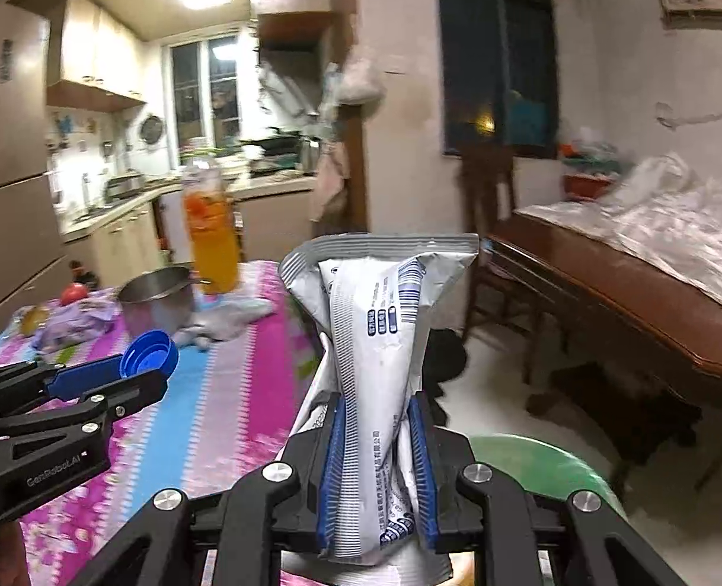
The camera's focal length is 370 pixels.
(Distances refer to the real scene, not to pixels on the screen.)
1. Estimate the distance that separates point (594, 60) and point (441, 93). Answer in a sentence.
Between point (594, 60) and point (441, 93), the distance is 1.07 meters.
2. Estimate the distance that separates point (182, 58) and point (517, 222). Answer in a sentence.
Between point (182, 58) and point (517, 222), the distance is 3.61 meters.
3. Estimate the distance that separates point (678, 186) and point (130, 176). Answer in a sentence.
Between point (678, 186) and point (130, 176), the distance is 3.70 meters.
